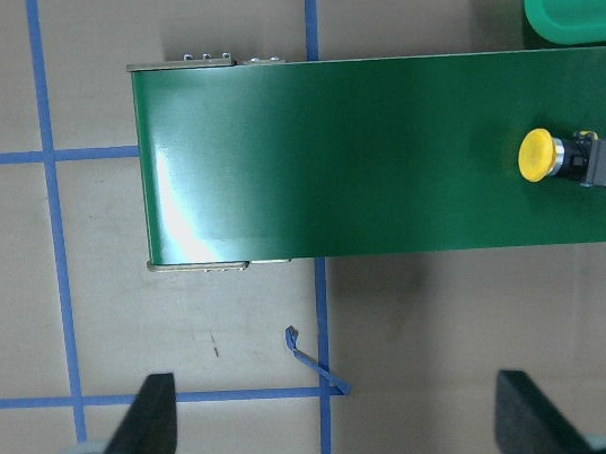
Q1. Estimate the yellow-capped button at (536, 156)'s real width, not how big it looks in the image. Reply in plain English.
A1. 2.7 centimetres wide.

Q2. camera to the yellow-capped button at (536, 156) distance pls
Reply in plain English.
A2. Depth: 37.4 centimetres.

